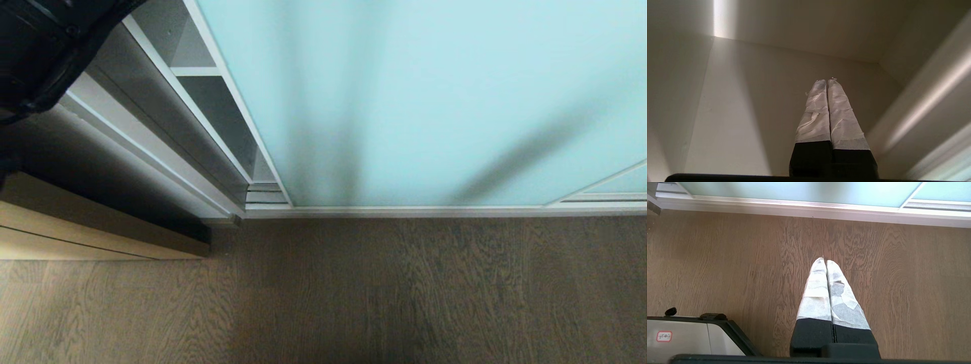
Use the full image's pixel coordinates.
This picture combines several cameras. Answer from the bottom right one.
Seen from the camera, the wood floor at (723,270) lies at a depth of 25.5in.
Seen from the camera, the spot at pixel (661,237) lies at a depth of 26.4in.
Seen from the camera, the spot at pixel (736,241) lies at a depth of 26.4in.
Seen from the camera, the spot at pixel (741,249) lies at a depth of 26.2in.
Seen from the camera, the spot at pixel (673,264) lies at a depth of 25.6in.
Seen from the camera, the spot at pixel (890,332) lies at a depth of 24.0in.
